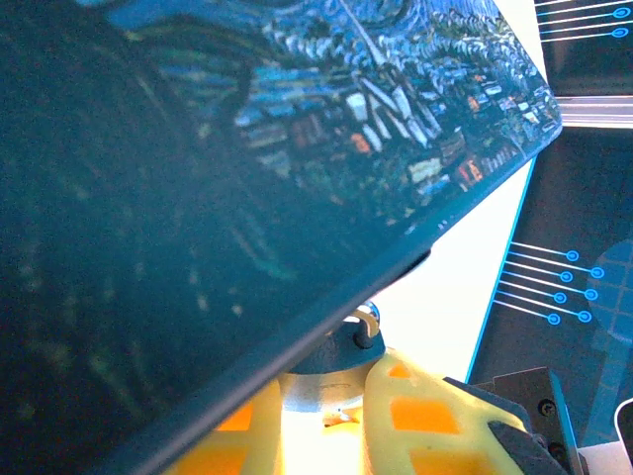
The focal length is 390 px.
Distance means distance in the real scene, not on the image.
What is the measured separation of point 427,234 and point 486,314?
663mm

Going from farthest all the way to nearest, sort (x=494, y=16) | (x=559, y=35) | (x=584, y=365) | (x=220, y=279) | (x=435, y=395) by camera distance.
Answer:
(x=584, y=365)
(x=559, y=35)
(x=494, y=16)
(x=435, y=395)
(x=220, y=279)

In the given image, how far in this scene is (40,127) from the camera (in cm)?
4.4

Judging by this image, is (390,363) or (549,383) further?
(549,383)

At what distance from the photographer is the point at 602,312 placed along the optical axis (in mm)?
595

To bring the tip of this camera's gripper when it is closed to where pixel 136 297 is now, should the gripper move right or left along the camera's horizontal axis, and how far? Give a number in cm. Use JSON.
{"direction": "left", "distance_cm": 2.2}

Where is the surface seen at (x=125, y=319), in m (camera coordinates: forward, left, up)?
(0.044, 0.022, -0.009)

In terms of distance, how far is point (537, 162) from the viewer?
70.8 centimetres

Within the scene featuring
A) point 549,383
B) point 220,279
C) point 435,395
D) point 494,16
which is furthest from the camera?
point 549,383

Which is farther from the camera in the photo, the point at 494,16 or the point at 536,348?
the point at 536,348

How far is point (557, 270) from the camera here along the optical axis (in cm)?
64.5

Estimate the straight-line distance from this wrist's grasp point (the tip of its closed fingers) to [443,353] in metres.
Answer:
0.46

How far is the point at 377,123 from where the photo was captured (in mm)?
67

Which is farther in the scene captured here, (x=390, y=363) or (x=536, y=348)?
(x=536, y=348)

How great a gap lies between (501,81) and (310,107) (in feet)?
0.18

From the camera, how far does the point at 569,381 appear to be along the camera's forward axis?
597 mm

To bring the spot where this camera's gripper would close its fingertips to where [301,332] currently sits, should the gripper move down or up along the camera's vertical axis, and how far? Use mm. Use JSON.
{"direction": "up", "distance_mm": 21}

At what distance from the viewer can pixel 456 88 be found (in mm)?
80

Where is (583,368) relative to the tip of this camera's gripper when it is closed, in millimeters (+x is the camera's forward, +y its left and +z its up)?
(498, -413, -170)

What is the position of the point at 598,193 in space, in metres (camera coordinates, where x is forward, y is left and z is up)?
(0.638, -0.473, 0.073)

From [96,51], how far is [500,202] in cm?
59.6

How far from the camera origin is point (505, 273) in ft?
2.26

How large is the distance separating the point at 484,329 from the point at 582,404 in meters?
0.17

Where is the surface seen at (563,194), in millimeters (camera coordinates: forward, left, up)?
(669, -433, 74)

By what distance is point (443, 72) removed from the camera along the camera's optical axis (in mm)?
79
